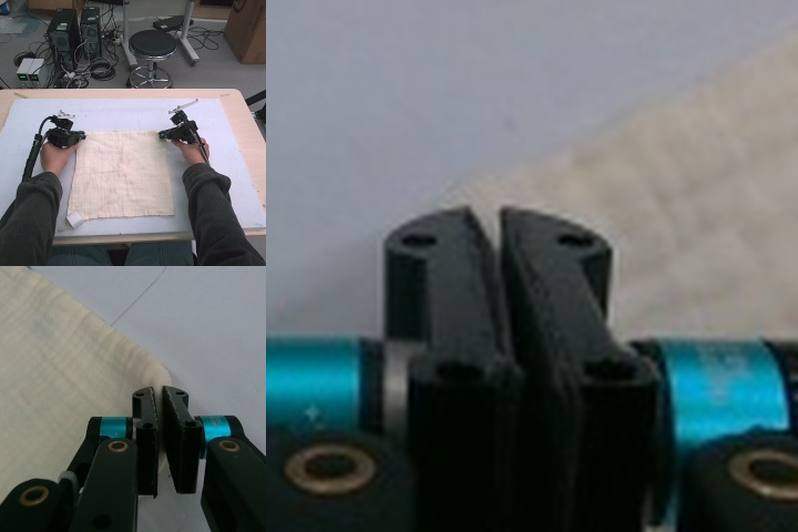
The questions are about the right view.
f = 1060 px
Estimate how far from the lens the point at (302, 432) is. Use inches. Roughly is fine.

3 in

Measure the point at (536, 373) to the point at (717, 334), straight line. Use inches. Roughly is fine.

2 in

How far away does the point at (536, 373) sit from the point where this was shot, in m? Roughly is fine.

0.09 m

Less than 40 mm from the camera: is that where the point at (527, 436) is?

no

